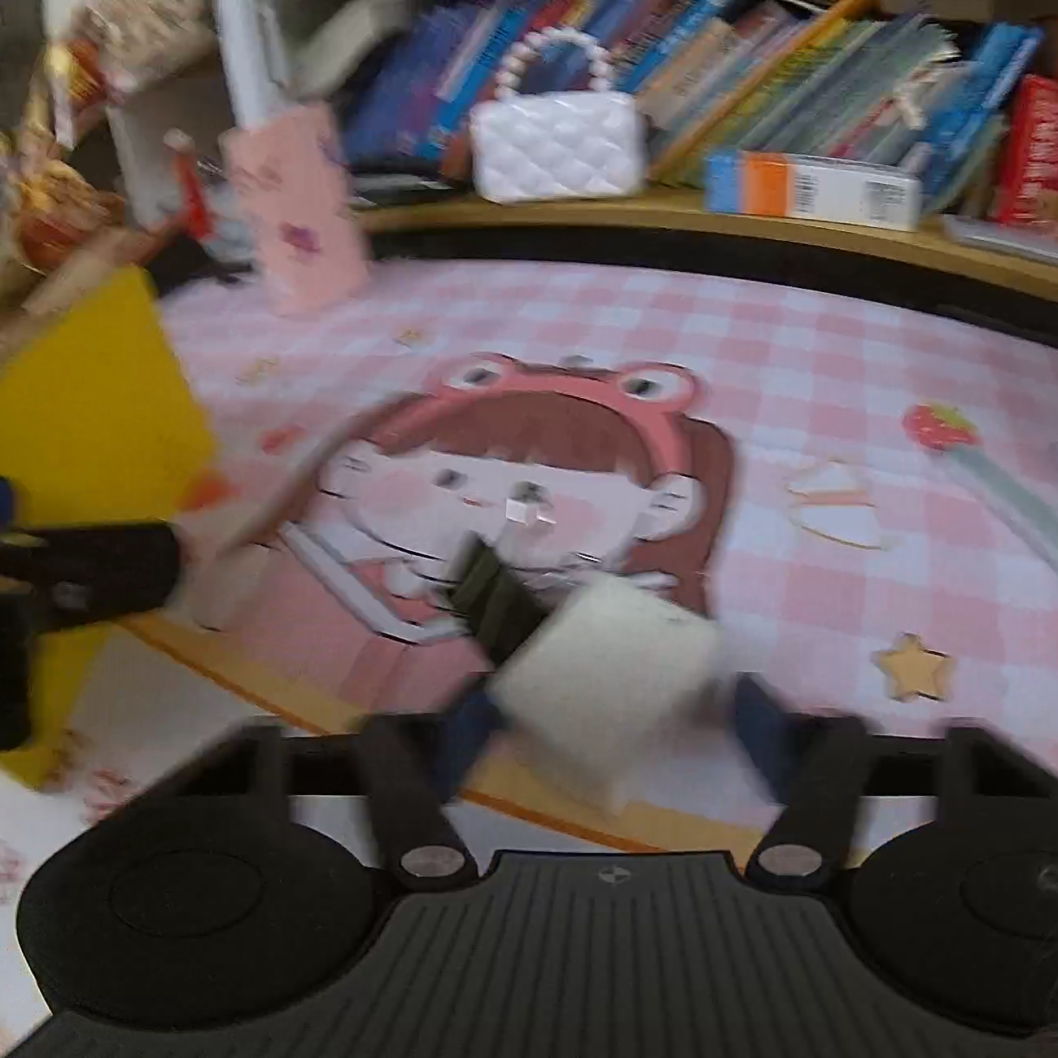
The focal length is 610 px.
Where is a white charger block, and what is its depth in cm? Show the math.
Pixel: (621, 659)
Opposite edges: (537, 767), (661, 599)
Apparent span = √((661 − 537)² + (767 − 599)²) = 209 px
True span ≈ 5.8 cm
Distance = focal length × true span / apparent span = 610 × 5.8 / 209 = 16.9 cm
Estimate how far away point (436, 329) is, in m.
0.366
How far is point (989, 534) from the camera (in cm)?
21.4
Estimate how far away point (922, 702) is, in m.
0.168
